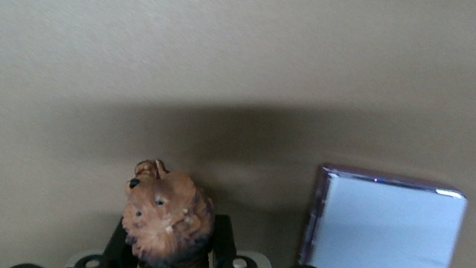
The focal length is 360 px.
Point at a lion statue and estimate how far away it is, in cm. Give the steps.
Pixel: (166, 219)
Edges: (126, 236), (209, 242)
Size in the image = √((209 - 126)² + (242 - 236)²) = 83 px
Real size ≈ 3.1 cm
Depth = focal length × real size / size in the image = 360 × 3.1 / 83 = 13.4 cm
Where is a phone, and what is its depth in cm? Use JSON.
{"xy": [383, 245], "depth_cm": 18.0}
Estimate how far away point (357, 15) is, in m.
0.18
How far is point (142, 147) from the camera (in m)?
0.18
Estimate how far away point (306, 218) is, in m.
0.19
